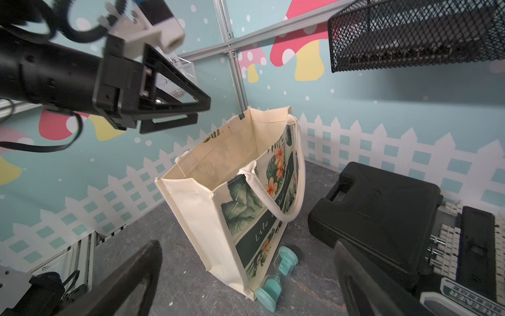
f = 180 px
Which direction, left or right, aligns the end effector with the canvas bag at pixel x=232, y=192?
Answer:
Left
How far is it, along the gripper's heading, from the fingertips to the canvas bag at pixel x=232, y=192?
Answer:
151 mm
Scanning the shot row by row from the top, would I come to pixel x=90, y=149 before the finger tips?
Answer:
Yes
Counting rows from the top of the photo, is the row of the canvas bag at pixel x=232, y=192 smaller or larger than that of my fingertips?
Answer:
Smaller
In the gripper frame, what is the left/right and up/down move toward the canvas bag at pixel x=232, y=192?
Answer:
Left: 26 mm, down: 81 mm
